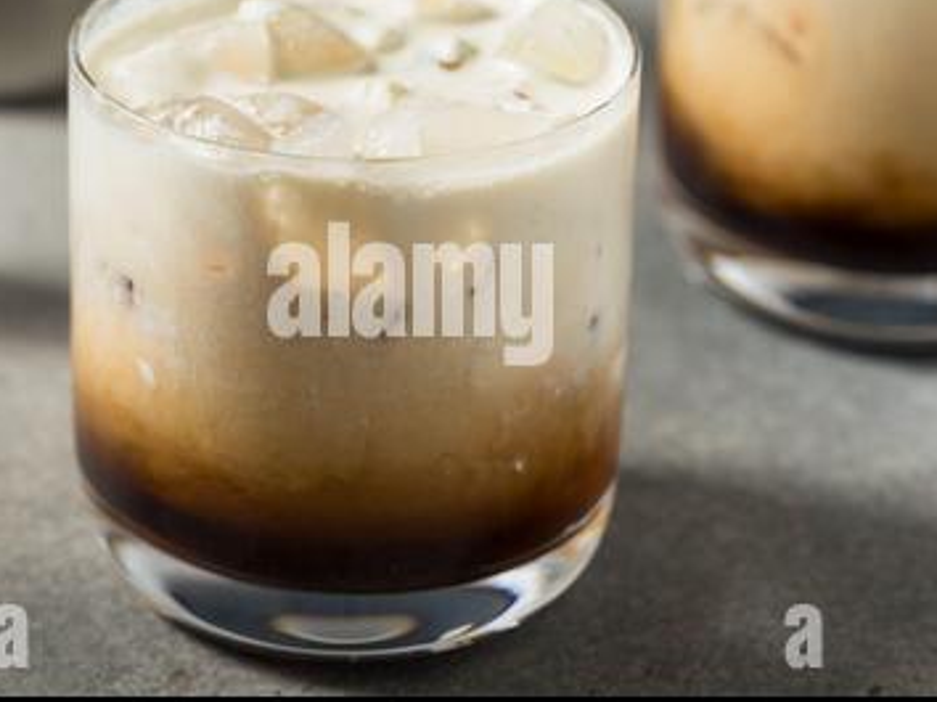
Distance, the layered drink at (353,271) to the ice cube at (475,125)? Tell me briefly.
Straight-line distance, the layered drink at (353,271) to the ice cube at (475,125): 3.0 cm.

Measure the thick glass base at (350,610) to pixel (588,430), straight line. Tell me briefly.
The distance separating the thick glass base at (350,610) and pixel (588,430) is roughly 4.7 cm.

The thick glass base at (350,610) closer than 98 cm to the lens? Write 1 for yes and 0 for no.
1

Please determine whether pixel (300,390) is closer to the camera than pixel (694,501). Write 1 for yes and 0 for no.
1

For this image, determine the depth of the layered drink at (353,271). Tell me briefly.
The distance between the lens and the layered drink at (353,271) is 51.4 cm.

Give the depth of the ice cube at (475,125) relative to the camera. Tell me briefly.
The z-distance from the camera to the ice cube at (475,125) is 52.3 cm.

